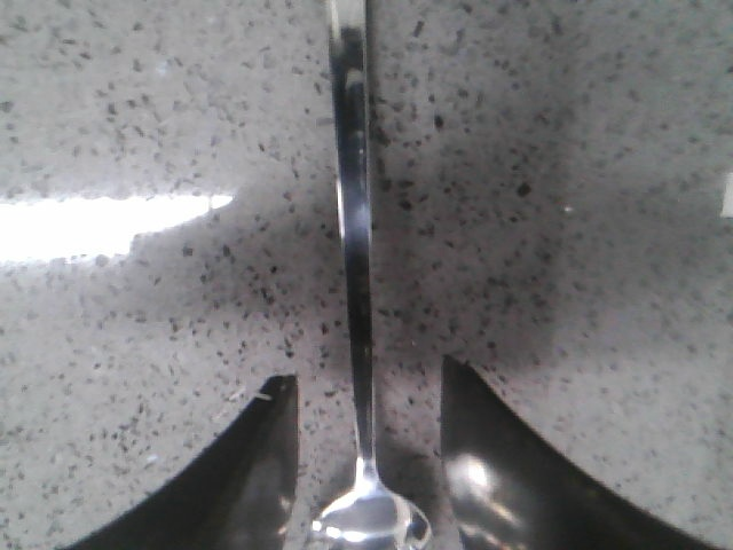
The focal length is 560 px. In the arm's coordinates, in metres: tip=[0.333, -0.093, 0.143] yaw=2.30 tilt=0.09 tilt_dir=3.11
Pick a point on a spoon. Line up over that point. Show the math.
Spoon: at (370, 518)
Where the gripper would land: (367, 349)
Error right in the image ≈ 0.000 m
Error up in the image ≈ -0.055 m
Image right, in the arm's axes = (cos(yaw), sin(yaw)) = (cos(2.30), sin(2.30)) = (-0.666, 0.746)
Image up, in the arm's axes = (-sin(yaw), cos(yaw)) = (-0.746, -0.666)
Move = error right · image right + error up · image up = 0.000 · (-0.666, 0.746) + (-0.055) · (-0.746, -0.666) = (0.041, 0.037) m
Goal = tip + move = (0.333, -0.093) + (0.041, 0.037) = (0.374, -0.056) m
Length of the move = √(0.041² + 0.037²) = 0.055 m
Lined up already (within 0.02 m)? 0.055 ≥ 0.02, so no
